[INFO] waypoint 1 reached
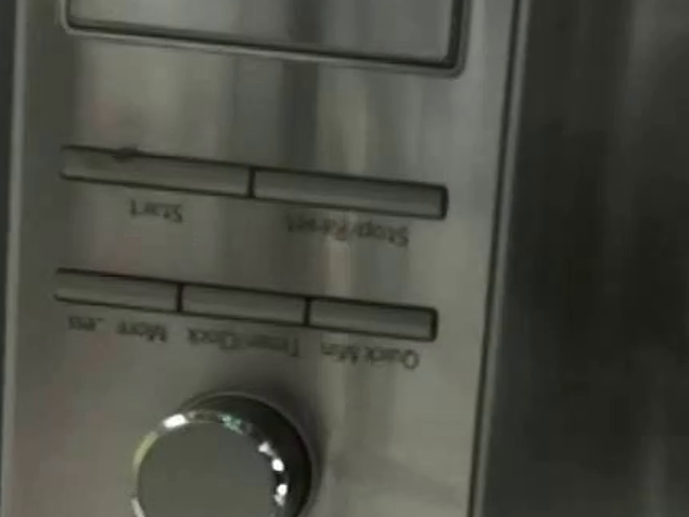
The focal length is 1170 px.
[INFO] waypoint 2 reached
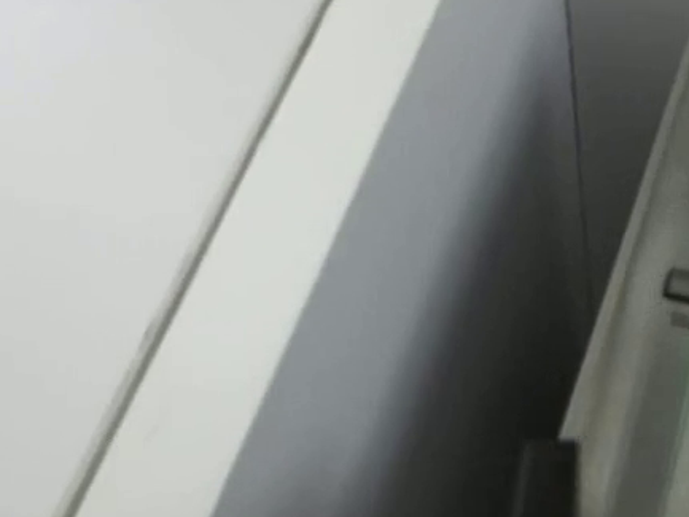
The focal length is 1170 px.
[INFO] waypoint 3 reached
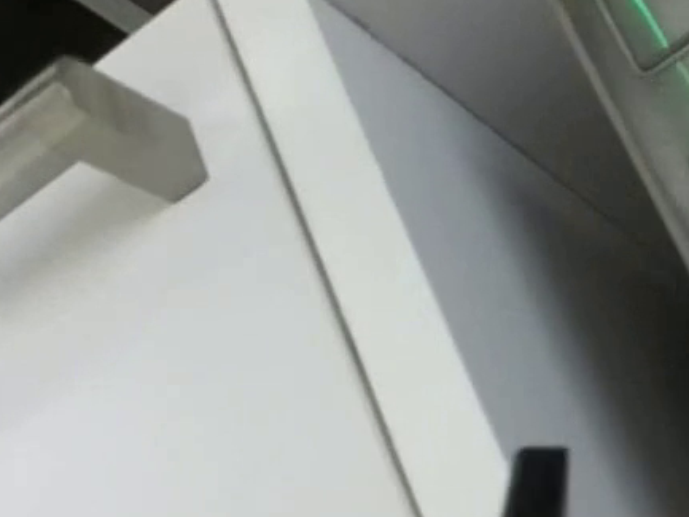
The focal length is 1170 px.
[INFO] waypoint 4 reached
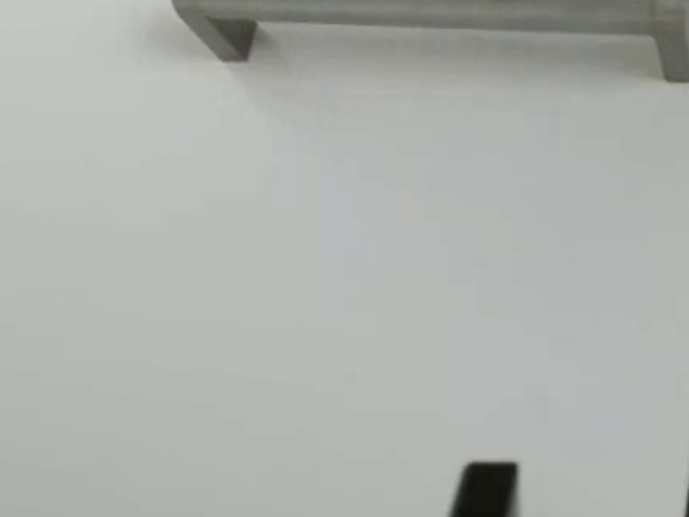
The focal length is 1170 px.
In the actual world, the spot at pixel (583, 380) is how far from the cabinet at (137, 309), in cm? 15.1 centimeters.
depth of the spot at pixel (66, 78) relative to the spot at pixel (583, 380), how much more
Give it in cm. 11.1 centimeters.
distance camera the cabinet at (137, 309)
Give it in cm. 40.7 centimeters.
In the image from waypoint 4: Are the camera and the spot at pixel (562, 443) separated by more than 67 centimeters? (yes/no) No.
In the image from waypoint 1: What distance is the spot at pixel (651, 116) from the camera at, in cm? 20.3 centimeters.
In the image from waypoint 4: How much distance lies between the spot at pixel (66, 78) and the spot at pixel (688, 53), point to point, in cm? 22.3 centimeters.
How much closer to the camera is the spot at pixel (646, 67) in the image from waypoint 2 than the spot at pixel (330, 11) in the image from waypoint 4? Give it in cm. 10.2 centimeters.
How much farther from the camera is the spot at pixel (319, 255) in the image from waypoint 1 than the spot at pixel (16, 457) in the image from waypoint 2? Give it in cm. 3.6 centimeters.
